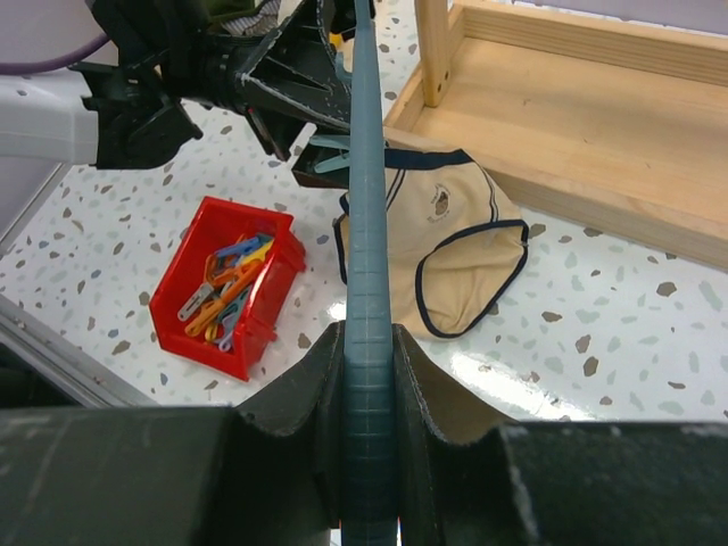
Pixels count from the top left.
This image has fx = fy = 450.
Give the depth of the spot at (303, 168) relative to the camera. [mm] Approx. 350 millimetres
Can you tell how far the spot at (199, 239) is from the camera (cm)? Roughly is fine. Approx. 51 centimetres
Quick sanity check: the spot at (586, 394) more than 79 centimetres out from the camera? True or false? False
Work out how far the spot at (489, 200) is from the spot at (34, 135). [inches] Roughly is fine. Approx. 15 inches
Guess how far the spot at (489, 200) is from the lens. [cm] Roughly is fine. Approx. 46 centimetres
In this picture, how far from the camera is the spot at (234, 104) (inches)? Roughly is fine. Approx. 14 inches
